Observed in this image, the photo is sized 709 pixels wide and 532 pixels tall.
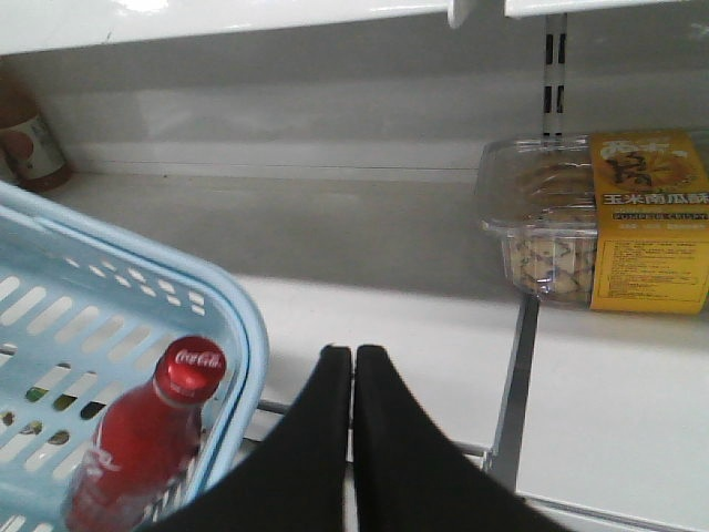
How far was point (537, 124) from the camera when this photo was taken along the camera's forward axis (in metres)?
0.57

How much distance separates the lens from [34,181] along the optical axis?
824 millimetres

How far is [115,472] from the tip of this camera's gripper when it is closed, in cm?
18.5

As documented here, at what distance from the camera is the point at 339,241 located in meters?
0.59

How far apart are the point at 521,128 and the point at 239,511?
0.58 metres

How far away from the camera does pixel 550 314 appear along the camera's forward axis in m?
0.44

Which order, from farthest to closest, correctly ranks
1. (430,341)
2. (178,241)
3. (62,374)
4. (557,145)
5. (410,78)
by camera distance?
(178,241) > (410,78) > (557,145) > (430,341) > (62,374)

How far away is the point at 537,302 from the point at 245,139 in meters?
0.44

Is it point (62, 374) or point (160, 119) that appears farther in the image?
point (160, 119)

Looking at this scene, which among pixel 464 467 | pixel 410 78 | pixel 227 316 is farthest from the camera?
pixel 410 78

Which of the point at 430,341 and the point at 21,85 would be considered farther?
the point at 21,85

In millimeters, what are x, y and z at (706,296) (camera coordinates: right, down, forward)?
(258, 34, 404)

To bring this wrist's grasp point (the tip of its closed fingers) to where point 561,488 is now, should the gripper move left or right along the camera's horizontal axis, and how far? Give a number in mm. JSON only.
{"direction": "right", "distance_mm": 122}

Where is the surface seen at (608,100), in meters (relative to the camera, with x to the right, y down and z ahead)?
(0.246, -0.144, 0.532)

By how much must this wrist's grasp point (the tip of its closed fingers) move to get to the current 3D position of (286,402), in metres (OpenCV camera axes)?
(-0.052, 0.088, 0.300)

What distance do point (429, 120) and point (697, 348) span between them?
0.35m

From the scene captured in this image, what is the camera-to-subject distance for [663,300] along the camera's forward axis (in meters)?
0.40

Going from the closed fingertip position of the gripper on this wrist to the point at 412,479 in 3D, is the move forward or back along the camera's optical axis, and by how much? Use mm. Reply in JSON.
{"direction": "back", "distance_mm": 51}

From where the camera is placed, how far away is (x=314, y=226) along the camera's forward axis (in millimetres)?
622

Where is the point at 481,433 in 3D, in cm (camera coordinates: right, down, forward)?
(8.5, 12.2, 36.5)

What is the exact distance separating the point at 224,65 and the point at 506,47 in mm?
338

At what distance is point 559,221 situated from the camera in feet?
1.29

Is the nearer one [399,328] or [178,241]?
[399,328]

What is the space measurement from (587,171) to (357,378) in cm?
39.3

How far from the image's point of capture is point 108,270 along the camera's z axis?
1.079 ft

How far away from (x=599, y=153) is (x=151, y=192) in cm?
57.5

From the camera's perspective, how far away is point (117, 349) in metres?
0.39
